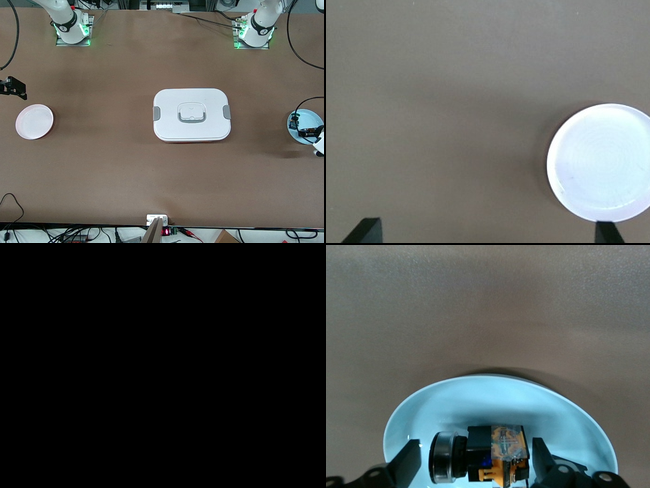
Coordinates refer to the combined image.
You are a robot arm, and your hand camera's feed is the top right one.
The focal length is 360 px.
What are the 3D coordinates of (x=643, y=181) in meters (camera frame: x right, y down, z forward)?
(0.240, 0.092, 0.547)

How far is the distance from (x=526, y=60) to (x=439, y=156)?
0.663 feet

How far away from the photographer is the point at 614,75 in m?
0.528

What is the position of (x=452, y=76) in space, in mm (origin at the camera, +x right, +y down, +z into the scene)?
(-54, -69, 552)

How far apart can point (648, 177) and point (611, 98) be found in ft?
0.441

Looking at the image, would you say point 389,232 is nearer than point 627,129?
No

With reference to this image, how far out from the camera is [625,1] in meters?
0.505

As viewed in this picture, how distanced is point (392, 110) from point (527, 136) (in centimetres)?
21.2

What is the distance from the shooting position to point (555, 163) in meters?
0.552

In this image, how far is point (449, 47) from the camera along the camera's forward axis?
54.4cm

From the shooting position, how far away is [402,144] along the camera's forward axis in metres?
0.581

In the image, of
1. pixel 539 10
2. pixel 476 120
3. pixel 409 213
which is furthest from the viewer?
pixel 409 213

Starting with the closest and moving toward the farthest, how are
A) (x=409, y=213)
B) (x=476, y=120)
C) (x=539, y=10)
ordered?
(x=539, y=10)
(x=476, y=120)
(x=409, y=213)

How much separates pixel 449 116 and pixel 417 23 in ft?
0.479

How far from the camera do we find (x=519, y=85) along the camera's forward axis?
54.5 centimetres

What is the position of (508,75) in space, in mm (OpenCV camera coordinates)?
(31, -70, 544)

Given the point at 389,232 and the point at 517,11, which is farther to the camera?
the point at 389,232

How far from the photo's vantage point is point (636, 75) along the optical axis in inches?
20.67

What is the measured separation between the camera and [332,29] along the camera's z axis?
1.822 ft

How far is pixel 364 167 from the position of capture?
23.41 inches

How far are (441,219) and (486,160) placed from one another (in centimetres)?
12.5

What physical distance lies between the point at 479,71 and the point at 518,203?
0.216m
